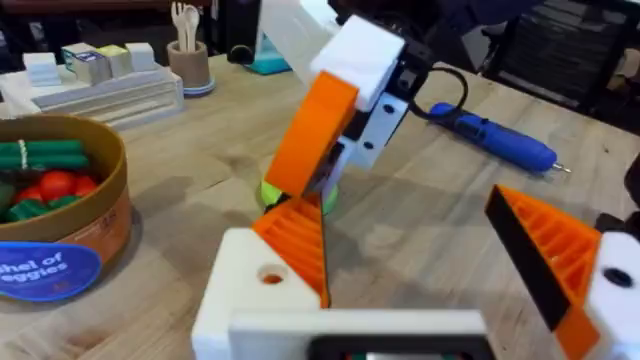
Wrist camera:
| viewer distance to the blue screwdriver near x=491, y=140 | 57 cm. |
| depth at the orange-brown bucket near x=60, y=220 | 23 cm. |
| estimated depth of the spot at pixel x=549, y=173 | 57 cm. |
| depth to the white holder near x=245, y=290 | 10 cm. |
| the spot at pixel x=365, y=252 depth estimate | 38 cm. |
| the white holder near x=245, y=290 / the blue screwdriver near x=491, y=140 distance | 56 cm. |
| the spot at pixel x=517, y=73 to the orange-brown bucket near x=60, y=220 dist | 189 cm. |
| camera depth of the spot at pixel x=517, y=73 | 168 cm. |
